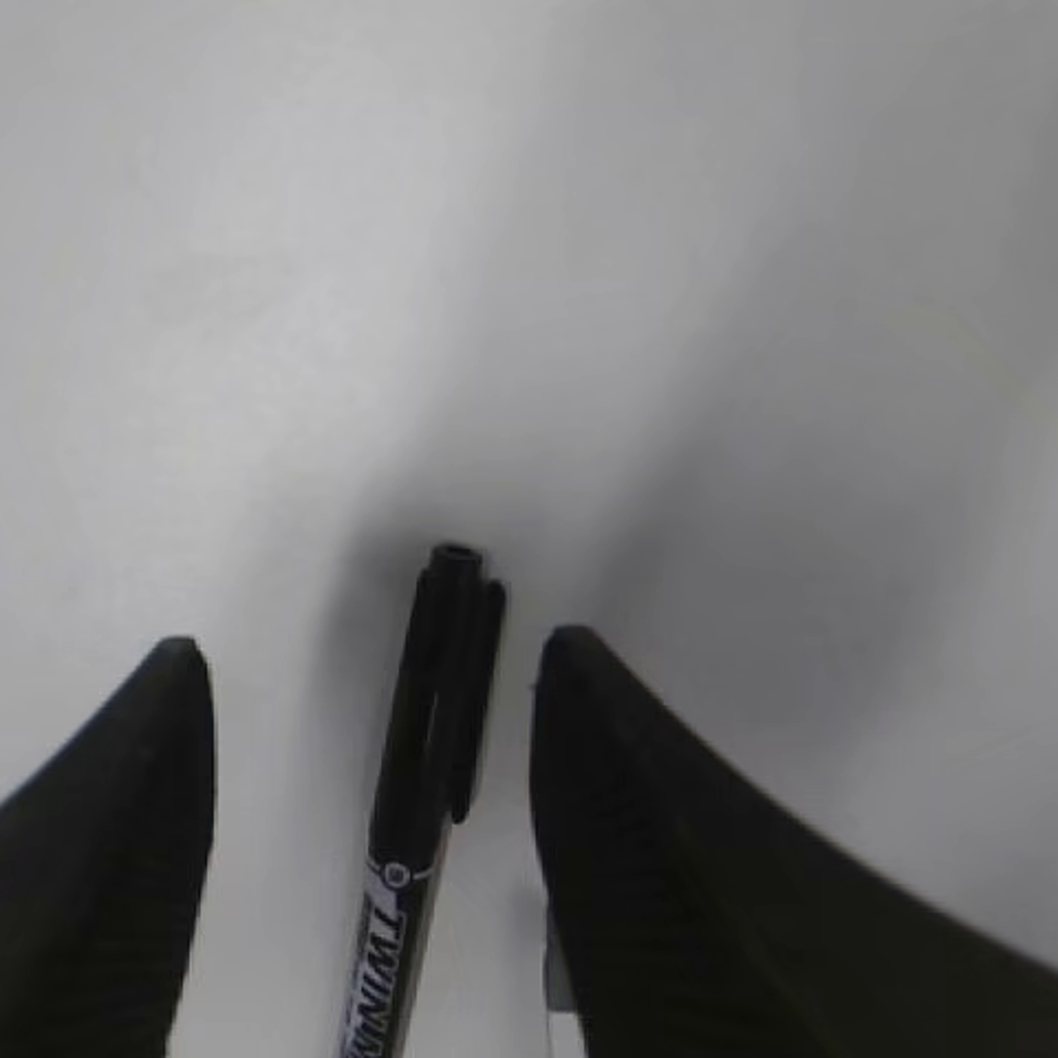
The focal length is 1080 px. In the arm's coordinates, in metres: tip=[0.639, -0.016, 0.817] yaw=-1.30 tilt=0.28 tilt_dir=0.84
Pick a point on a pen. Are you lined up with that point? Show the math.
Pen: at (426, 772)
Going straight down, the gripper lands at: (406, 621)
Offset right in the image ~ 0.003 m
Offset up in the image ~ -0.023 m
Image right, in the arm's axes = (cos(yaw), sin(yaw)) = (cos(-1.30), sin(-1.30)) = (0.267, -0.964)
Image up, in the arm's axes = (-sin(yaw), cos(yaw)) = (0.964, 0.267)
Move = offset right * image right + offset up * image up = 0.003 * (0.267, -0.964) + (-0.023) * (0.964, 0.267) = (-0.021, -0.009) m
Target = tip + move = (0.639, -0.016) + (-0.021, -0.009) = (0.618, -0.025) m
Distance to move = sqrt((-0.021)**2 + (-0.009)**2) = 0.023 m
Lined up (within 0.02 m)? 0.023 >= 0.02, so no
